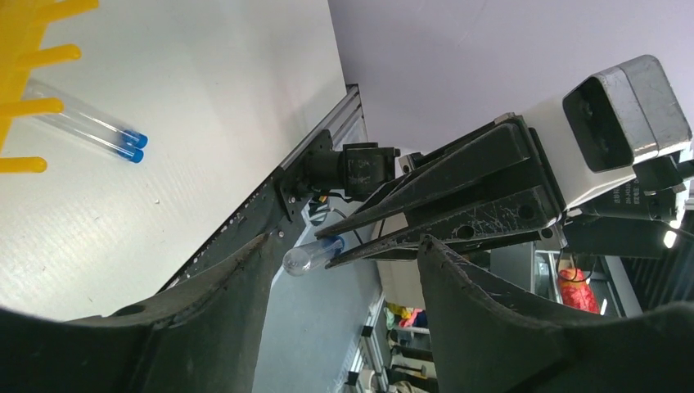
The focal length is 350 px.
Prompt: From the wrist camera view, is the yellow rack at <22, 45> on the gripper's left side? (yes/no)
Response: yes

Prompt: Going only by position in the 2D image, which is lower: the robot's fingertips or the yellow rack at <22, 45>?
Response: the robot's fingertips

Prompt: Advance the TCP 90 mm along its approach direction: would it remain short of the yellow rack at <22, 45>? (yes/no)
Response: yes

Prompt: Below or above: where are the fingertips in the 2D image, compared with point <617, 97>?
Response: below

